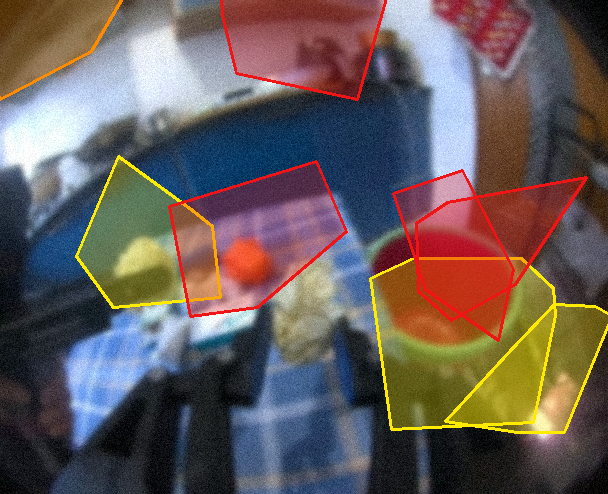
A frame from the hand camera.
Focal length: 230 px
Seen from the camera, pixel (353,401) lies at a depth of 6.2 cm.
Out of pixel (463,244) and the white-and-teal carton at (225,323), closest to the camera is the white-and-teal carton at (225,323).
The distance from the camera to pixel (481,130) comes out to 73.1 cm.
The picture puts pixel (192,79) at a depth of 83.3 cm.
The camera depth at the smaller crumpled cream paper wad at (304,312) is 10.8 cm.
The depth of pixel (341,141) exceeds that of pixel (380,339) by 62.4 cm.
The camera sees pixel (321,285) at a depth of 11.6 cm.
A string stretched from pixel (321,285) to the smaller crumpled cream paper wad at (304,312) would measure 1.7 cm.
